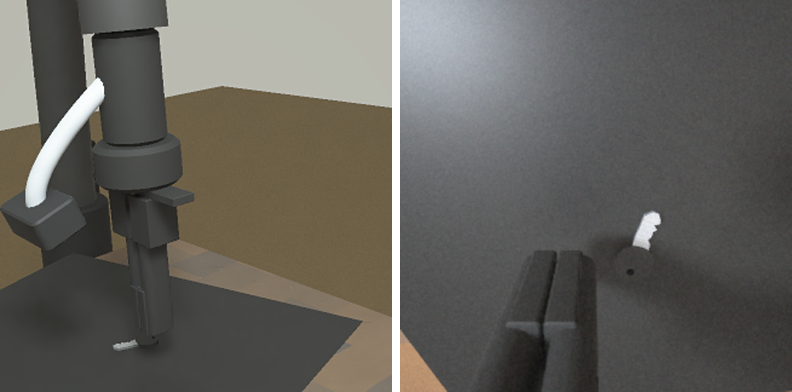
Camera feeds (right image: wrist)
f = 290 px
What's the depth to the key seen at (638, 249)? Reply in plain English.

139 millimeters.

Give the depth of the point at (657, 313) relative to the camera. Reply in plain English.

Its depth is about 156 millimeters.

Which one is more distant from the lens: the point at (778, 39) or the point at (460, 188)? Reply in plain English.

The farther one is the point at (460, 188).

